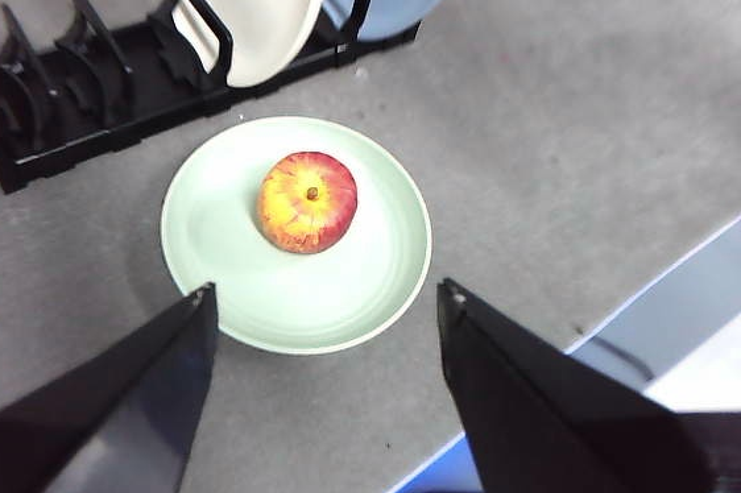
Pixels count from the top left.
Operator: Where does the apple sit, left or right, with respect to the gripper?
A) left
B) right
Robot: A) left
Operator: Tell me whether the jaws would still fall short of the apple once pushed 120 millimetres along their axis.
A) No
B) Yes
Robot: B) Yes
Operator: Lateral shift needed to align the end effector with the plate at (326, 301)?
Robot: 2 millimetres left
Operator: Find the left/right offset of the rack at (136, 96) relative to the tips of the gripper.
A) 147 millimetres right
B) 147 millimetres left
Robot: B) 147 millimetres left
Operator: Distance from the jaw tips to the plate at (326, 301) along the approach axis?
A) 479 millimetres
B) 257 millimetres
Robot: B) 257 millimetres
Operator: Please report the distance between the lens and the rack.
A) 2963 millimetres
B) 458 millimetres
C) 1590 millimetres
D) 853 millimetres
Robot: B) 458 millimetres
Operator: vertical gripper-frame offset to the plate at (326, 301)?
A) 161 millimetres up
B) 161 millimetres down
Robot: B) 161 millimetres down
